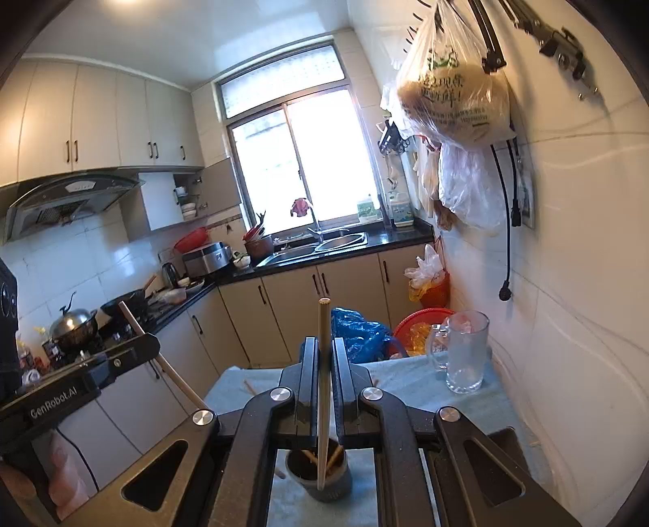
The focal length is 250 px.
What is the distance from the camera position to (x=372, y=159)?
1704 millimetres

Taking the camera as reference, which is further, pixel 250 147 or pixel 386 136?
pixel 250 147

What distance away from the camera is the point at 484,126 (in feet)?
1.004

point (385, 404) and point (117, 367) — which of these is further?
point (117, 367)

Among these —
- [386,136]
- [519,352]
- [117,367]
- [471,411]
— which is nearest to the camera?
[117,367]

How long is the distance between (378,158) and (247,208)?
3.816 ft

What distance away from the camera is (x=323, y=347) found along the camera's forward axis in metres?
0.112

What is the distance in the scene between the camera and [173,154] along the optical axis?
4.827ft

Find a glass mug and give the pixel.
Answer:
(466, 357)

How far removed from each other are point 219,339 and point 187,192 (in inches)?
51.69

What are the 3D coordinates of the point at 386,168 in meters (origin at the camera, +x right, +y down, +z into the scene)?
(0.482, -0.800, 1.636)

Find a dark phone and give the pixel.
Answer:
[502,438]

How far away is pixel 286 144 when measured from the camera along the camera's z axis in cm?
184.5

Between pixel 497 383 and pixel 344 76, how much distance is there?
88.22 inches

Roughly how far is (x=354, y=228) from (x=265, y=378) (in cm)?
148.2

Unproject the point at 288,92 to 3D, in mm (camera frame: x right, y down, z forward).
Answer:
(-268, -1595, 1679)

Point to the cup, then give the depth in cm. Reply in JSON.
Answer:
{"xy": [336, 488], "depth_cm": 24.8}

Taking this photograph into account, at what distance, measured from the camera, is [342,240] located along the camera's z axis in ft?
5.480

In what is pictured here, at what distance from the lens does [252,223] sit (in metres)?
2.082

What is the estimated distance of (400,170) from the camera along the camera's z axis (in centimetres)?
150.9
